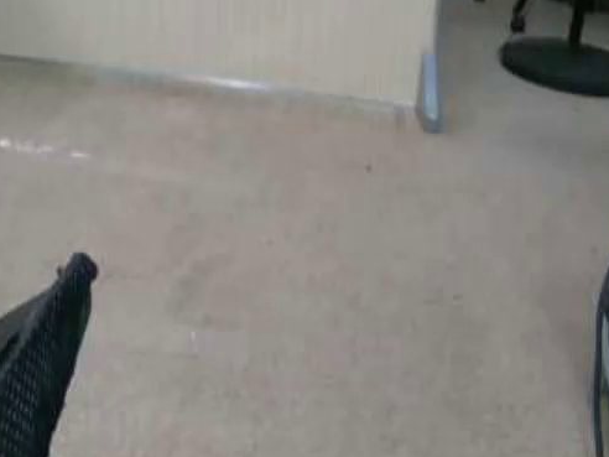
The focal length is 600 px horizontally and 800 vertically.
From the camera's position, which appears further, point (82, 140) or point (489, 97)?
point (489, 97)

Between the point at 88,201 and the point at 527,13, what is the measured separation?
1.97 meters

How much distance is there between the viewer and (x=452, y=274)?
88.7 centimetres

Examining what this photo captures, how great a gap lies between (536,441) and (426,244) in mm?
361

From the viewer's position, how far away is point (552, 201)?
43.99 inches

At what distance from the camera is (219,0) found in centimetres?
140.1

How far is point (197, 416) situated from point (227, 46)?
931 mm

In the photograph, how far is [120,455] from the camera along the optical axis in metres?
0.57

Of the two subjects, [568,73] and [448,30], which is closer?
[568,73]

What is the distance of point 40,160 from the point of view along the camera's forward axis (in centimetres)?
106.0

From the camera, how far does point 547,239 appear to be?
1002 mm

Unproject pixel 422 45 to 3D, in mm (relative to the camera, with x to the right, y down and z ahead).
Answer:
(266, -307, 1392)

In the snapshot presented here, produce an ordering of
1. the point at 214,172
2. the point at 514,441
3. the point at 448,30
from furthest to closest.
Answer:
the point at 448,30 > the point at 214,172 > the point at 514,441

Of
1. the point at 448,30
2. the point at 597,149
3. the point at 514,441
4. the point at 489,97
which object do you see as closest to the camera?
the point at 514,441

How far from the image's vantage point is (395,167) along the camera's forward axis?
3.816 ft

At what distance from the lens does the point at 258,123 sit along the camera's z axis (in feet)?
4.21

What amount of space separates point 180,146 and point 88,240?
1.041ft

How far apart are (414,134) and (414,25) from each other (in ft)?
0.66

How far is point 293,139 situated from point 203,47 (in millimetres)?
349

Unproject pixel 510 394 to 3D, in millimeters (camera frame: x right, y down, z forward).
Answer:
(239, 145, 691)

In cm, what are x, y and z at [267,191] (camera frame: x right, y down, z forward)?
(-6.3, -4.6, 104.3)

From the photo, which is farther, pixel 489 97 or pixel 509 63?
pixel 509 63

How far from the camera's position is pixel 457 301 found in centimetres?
83.5
